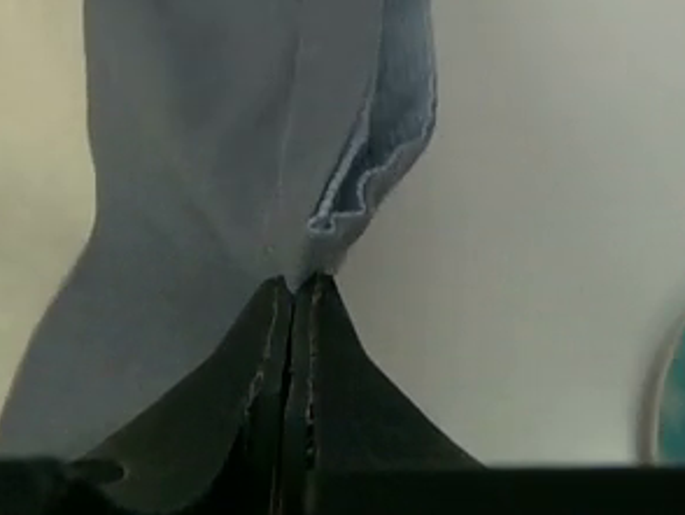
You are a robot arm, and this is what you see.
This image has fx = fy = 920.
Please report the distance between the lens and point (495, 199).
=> 45.1 cm
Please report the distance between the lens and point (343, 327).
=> 12.0 cm
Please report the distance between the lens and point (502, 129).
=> 46.2 cm
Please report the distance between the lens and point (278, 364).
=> 10.5 cm
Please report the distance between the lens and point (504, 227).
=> 44.6 cm
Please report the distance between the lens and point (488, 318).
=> 43.3 cm
